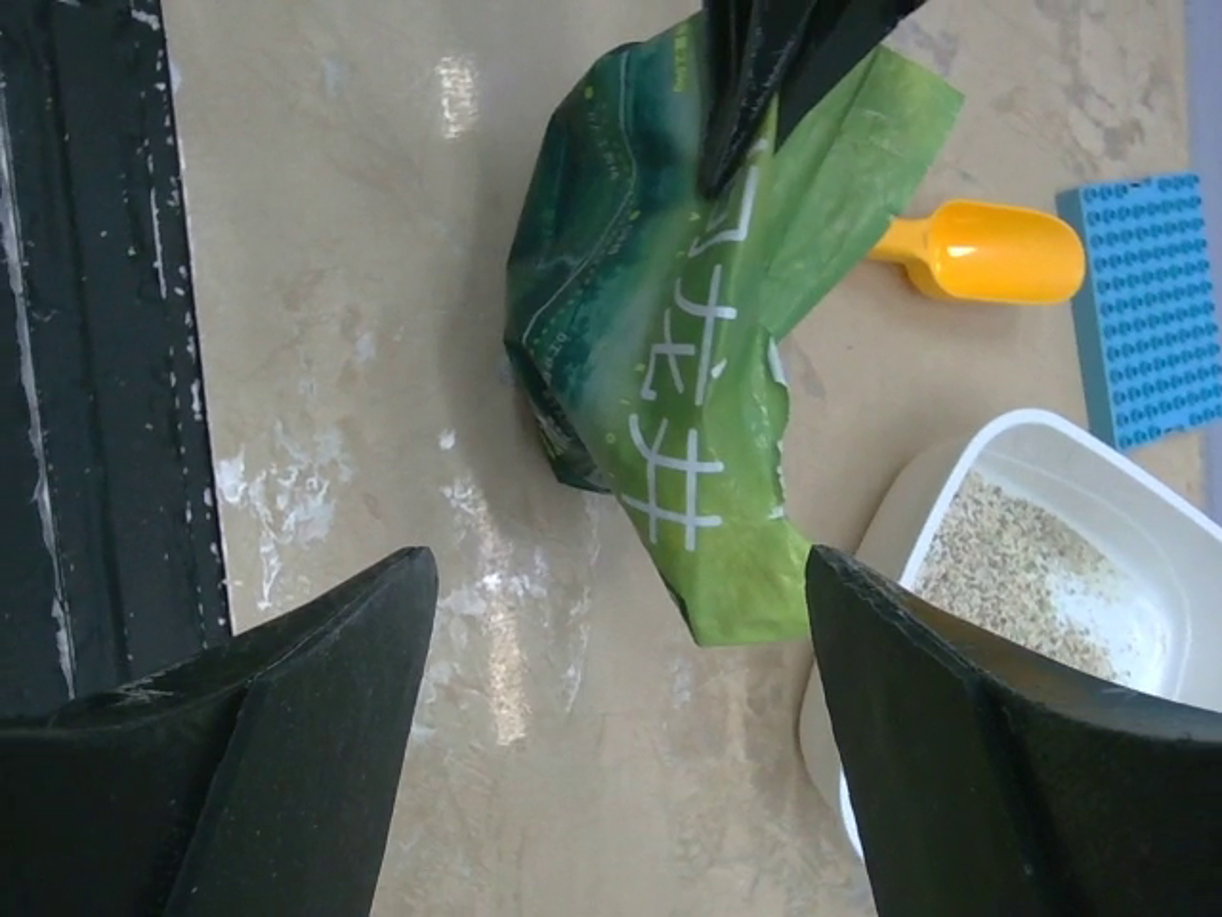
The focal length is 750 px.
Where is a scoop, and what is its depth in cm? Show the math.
Location: (995, 253)
Edge pixels: (974, 299), (980, 203)
Size in pixels = sqrt((980 - 974)^2 + (299 - 203)^2) = 96 px
True size ≈ 5.7 cm
Distance from the camera = focal length * true size / size in pixels = 750 * 5.7 / 96 = 44.5 cm
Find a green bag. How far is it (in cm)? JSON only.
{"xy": [655, 295], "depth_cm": 25.0}
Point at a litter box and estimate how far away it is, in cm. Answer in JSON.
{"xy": [1159, 629], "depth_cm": 57.4}
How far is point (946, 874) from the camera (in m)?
0.084
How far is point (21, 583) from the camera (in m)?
0.311
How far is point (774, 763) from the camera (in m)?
0.455
